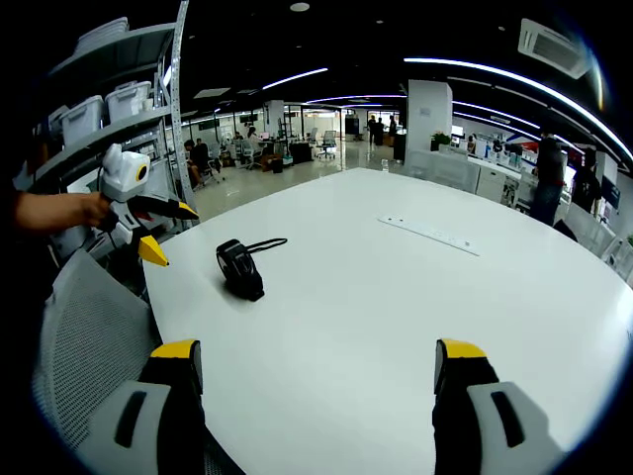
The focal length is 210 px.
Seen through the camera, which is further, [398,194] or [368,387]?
[398,194]

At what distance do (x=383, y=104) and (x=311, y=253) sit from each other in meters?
6.56

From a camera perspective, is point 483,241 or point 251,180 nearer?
point 483,241

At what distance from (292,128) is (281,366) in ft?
20.99

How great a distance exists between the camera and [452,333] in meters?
0.25

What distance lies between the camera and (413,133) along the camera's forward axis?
430.5 centimetres

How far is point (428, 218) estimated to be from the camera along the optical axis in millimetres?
571

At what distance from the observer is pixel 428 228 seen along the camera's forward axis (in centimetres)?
52.0

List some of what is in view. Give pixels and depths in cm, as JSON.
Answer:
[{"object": "tape measure", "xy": [239, 268], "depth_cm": 31.0}]

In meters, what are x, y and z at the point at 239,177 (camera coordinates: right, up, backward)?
(-1.799, 1.504, -4.296)

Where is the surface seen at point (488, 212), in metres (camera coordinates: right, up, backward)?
(0.669, 0.128, -0.627)

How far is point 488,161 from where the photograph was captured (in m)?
3.30

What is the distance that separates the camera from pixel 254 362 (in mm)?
233

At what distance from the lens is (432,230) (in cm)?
51.1

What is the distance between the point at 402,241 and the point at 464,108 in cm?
679.3

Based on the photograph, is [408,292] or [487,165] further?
[487,165]

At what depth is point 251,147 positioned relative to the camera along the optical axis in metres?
4.59

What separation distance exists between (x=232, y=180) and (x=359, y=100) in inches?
173.24
